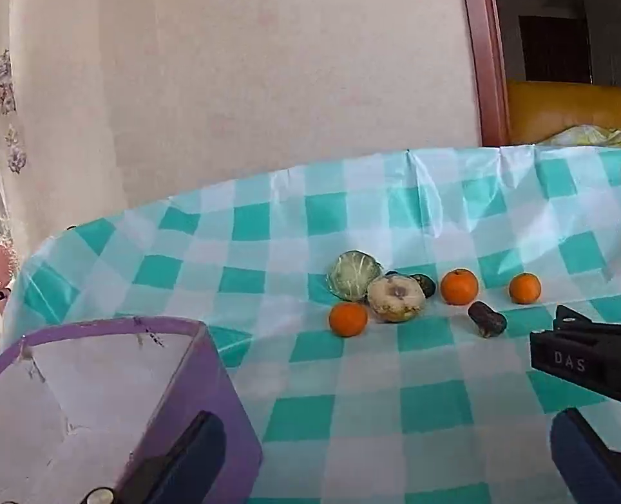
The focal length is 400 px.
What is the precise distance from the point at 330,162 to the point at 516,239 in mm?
277

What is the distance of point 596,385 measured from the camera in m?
0.12

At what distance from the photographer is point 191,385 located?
20.9 centimetres

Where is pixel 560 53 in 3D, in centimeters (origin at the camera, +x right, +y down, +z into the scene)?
(263.6, -238.8, 343.1)

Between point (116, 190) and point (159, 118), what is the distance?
24.5 centimetres

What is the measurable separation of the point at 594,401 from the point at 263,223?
469 millimetres

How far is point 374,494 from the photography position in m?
0.22

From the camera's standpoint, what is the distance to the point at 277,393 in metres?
0.35

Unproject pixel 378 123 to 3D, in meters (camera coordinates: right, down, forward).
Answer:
(0.145, -0.297, 0.872)

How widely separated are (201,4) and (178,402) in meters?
1.02

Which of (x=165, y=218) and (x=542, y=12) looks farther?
(x=542, y=12)

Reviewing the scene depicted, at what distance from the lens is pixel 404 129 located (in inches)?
33.94

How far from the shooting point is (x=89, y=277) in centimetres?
41.3

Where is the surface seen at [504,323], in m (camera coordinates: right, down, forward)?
(0.187, 0.067, 0.348)

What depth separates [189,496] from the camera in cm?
8.4

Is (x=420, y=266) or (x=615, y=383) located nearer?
(x=615, y=383)

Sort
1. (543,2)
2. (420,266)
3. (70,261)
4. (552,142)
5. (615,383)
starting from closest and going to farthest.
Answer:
(615,383) < (70,261) < (420,266) < (552,142) < (543,2)

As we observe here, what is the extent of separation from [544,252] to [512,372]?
22.5cm

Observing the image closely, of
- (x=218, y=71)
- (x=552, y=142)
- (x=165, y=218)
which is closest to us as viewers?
(x=165, y=218)

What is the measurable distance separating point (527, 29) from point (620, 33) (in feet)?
4.97

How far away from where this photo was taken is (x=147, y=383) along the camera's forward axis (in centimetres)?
30.3

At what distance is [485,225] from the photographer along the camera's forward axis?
499 mm

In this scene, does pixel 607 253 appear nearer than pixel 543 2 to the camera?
Yes
